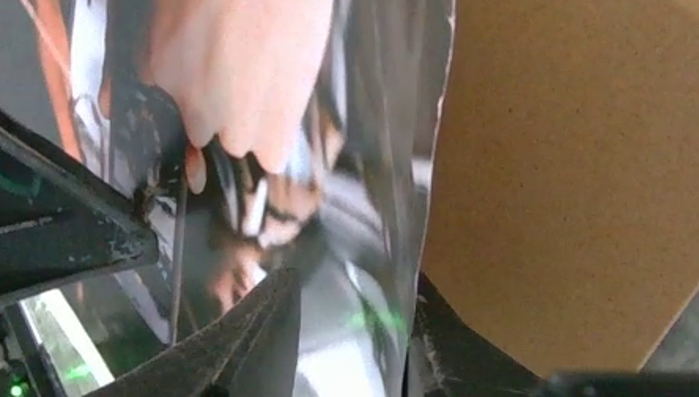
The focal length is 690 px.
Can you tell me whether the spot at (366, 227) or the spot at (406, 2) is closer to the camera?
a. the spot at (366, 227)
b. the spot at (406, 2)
b
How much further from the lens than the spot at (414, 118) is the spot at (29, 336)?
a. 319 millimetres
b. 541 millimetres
a
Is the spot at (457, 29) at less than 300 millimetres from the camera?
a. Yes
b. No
a
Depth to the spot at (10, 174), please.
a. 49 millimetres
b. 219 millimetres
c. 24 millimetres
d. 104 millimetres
b
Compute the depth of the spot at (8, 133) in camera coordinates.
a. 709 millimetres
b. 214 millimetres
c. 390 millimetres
b
